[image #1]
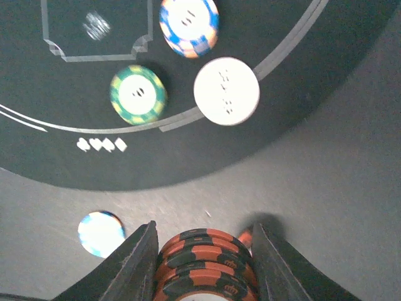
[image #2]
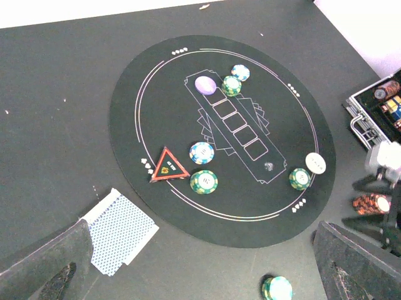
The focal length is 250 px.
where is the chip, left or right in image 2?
Right
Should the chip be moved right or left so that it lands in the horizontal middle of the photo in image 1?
Right
